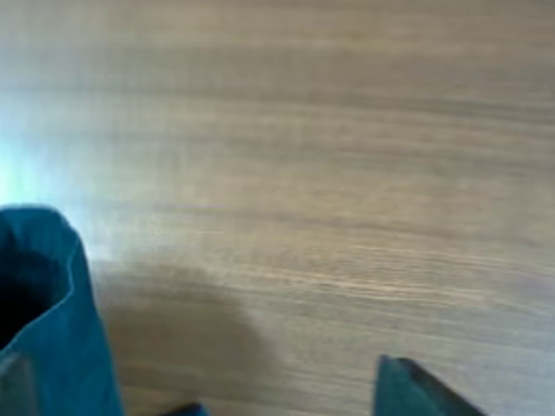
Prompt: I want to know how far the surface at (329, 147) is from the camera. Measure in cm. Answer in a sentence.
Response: The camera is separated from the surface at (329, 147) by 47.5 centimetres.

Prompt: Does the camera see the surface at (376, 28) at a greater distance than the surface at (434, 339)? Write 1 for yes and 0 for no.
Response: 1

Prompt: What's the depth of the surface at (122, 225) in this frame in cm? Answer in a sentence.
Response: In camera coordinates, the surface at (122, 225) has a depth of 45.7 centimetres.

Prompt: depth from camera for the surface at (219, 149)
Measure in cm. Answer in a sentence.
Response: The depth at the surface at (219, 149) is 47.5 centimetres.

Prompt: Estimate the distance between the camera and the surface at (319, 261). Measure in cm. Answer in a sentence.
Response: The estimated depth of the surface at (319, 261) from the camera is 44.9 centimetres.

